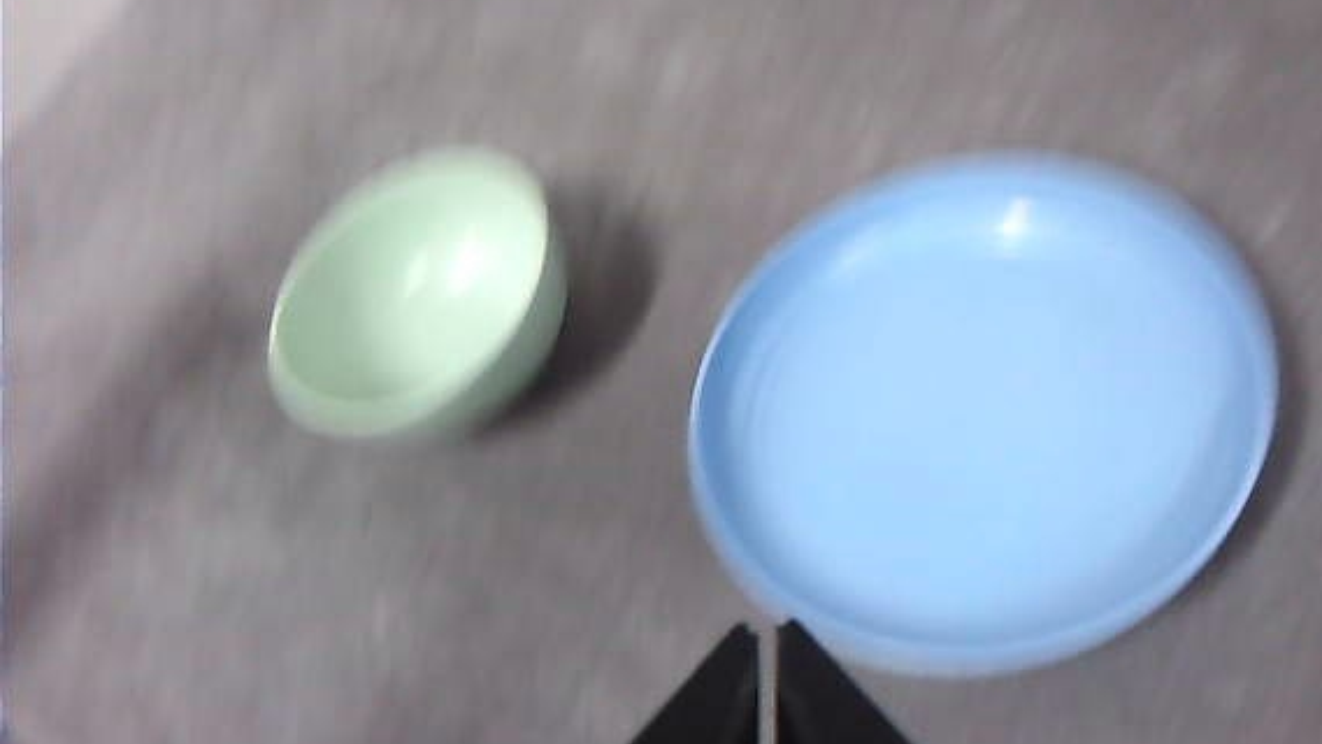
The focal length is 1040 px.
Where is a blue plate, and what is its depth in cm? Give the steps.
Position in the image: (986, 410)
Endpoints: (691, 415), (1276, 415)
Apparent size = 1276 - 691 = 585 px
True size ≈ 19.9 cm
Depth = focal length * true size / apparent size = 1040 * 19.9 / 585 = 35.4 cm
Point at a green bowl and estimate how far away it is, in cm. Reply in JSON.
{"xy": [419, 294], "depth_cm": 50.6}
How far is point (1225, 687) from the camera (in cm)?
31.7
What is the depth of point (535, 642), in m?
0.405
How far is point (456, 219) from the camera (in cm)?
49.8
